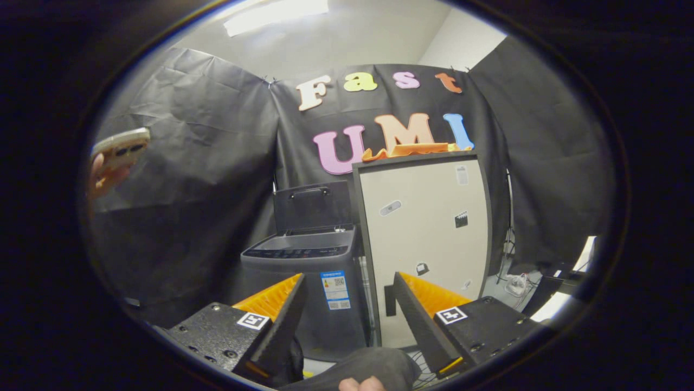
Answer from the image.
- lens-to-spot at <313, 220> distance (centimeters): 71.6
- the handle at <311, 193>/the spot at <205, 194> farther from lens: handle at <311, 193>
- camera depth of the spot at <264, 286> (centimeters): 43.5
